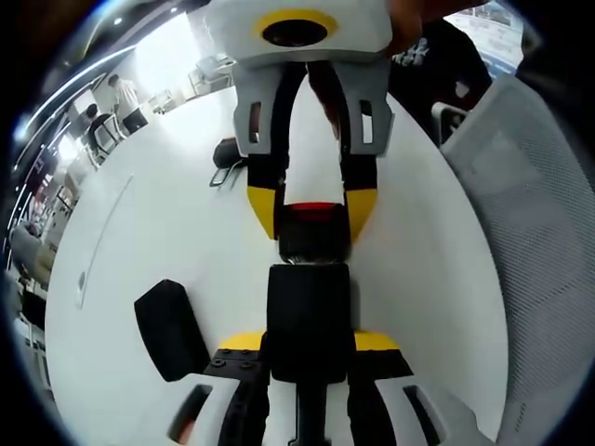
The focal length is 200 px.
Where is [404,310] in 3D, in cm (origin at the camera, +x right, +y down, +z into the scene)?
(7.2, 5.4, 12.6)

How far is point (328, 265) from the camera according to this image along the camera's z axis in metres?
0.114

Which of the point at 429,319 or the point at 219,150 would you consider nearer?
the point at 429,319

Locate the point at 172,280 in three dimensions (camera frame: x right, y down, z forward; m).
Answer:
(-0.127, 0.040, 0.152)

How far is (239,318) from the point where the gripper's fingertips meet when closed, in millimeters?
57

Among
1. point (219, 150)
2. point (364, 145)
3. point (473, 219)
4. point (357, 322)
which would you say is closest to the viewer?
point (364, 145)

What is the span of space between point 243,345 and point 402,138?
0.290 m

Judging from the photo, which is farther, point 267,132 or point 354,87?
point 267,132

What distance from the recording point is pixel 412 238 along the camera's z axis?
154 millimetres

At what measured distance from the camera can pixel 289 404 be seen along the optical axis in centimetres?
9.9

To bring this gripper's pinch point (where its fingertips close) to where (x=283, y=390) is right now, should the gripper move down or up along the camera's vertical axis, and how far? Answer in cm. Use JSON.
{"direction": "down", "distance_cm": 4.6}

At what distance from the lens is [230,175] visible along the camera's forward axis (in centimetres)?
21.2

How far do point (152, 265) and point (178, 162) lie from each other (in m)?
0.183

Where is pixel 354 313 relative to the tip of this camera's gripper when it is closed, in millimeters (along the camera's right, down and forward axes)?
(30, -5, 14)

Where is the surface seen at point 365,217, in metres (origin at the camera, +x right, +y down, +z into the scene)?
(0.040, -0.014, 0.132)

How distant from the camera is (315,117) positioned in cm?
26.9

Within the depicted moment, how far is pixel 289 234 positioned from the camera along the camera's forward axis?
0.140m

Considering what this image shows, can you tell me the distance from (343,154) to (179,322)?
0.161 meters

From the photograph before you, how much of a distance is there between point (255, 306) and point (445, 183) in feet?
0.771

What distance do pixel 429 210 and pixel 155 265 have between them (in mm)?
286

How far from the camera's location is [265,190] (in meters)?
0.129

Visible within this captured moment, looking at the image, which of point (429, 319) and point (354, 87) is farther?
point (429, 319)

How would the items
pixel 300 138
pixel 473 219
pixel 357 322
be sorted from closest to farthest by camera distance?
1. pixel 357 322
2. pixel 473 219
3. pixel 300 138

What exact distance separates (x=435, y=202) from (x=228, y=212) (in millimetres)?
212

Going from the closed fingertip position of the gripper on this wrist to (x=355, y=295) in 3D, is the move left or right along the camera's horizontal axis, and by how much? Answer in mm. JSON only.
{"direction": "right", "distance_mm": 32}

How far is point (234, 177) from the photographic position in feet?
0.691

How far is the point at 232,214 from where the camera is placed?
183mm
